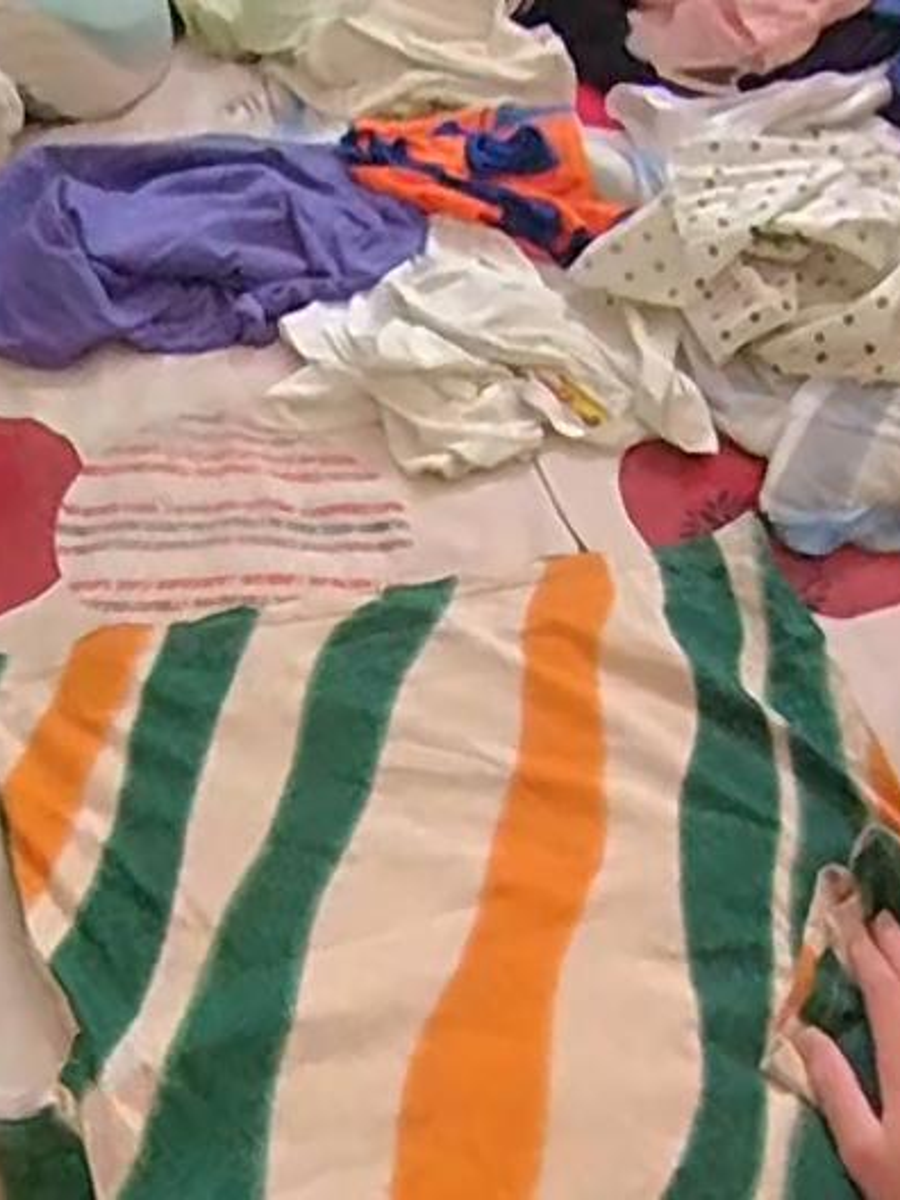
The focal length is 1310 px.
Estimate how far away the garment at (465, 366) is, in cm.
97.4
